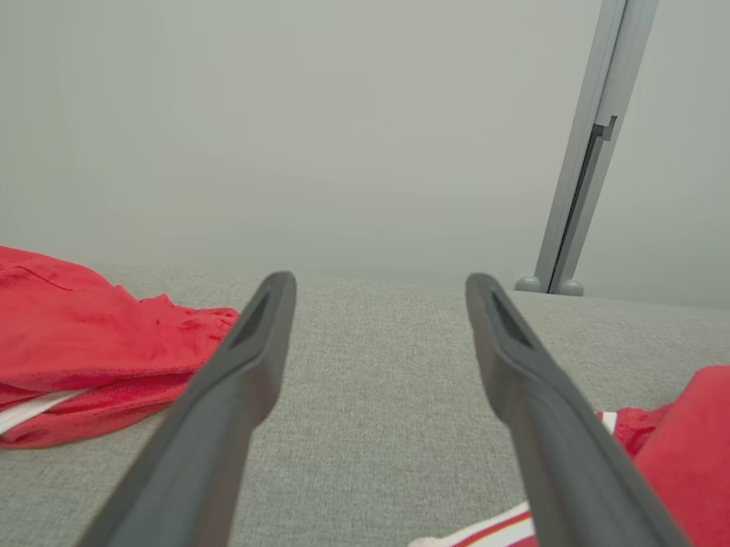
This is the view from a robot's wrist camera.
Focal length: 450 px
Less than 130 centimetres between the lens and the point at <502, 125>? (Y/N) Y
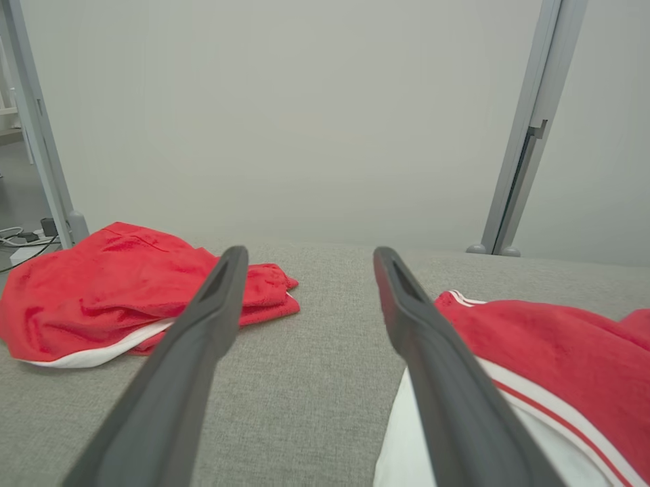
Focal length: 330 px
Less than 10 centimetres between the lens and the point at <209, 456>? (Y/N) N
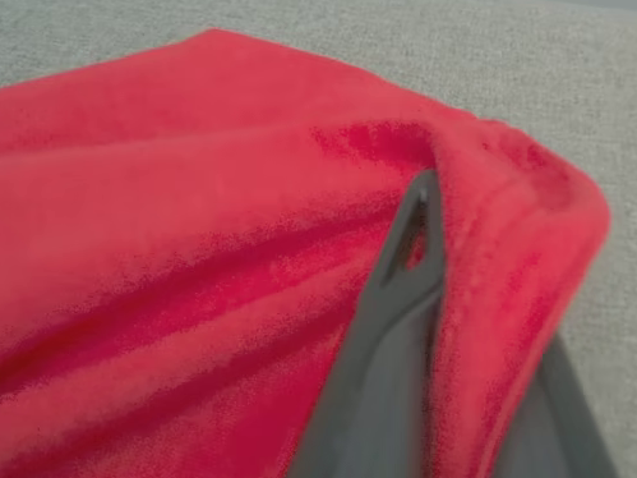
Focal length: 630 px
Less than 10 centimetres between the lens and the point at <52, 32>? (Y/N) N
